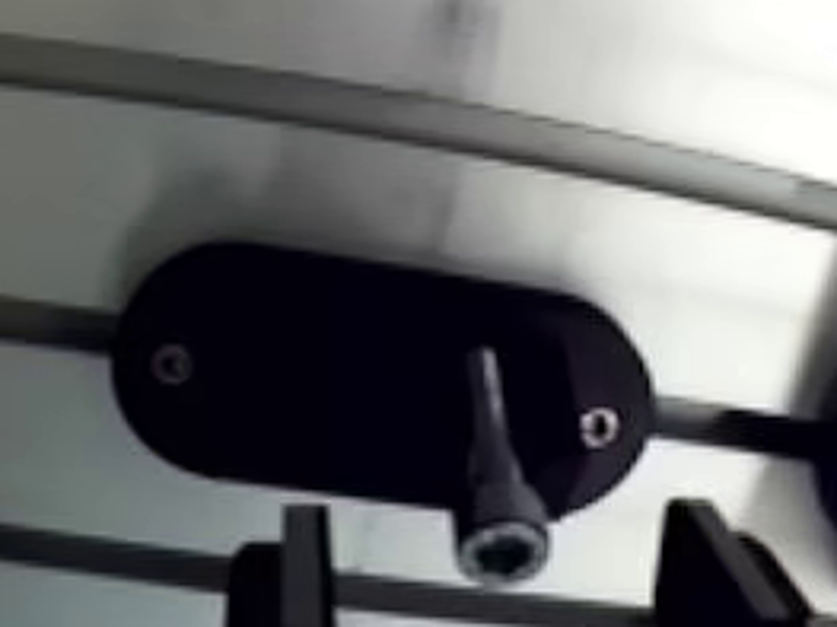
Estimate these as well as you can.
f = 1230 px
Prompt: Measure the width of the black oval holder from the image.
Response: 4.3 centimetres

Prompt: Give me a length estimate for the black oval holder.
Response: 10.5 centimetres

